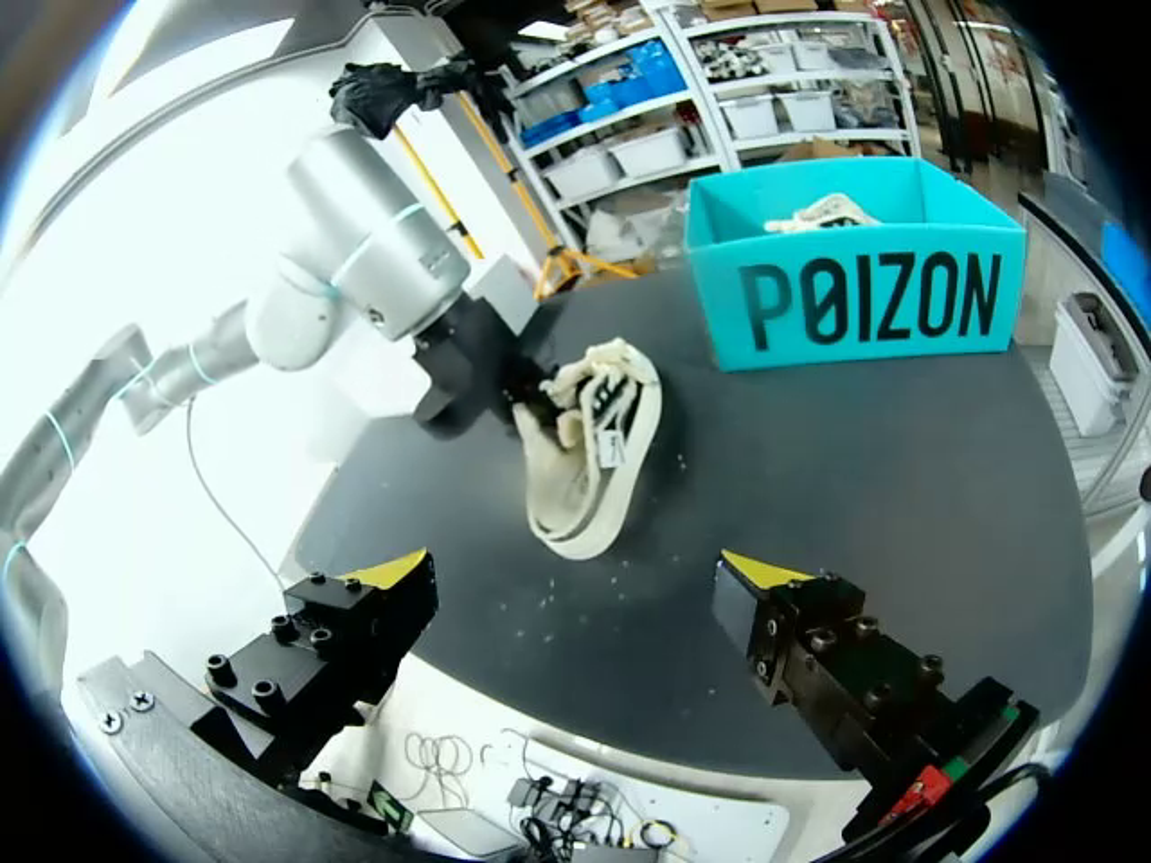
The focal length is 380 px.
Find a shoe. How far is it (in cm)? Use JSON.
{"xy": [585, 462], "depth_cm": 36.5}
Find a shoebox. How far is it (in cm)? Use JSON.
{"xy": [788, 319], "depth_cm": 32.9}
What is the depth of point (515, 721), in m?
0.856
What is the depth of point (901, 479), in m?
0.234
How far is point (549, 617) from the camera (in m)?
0.311
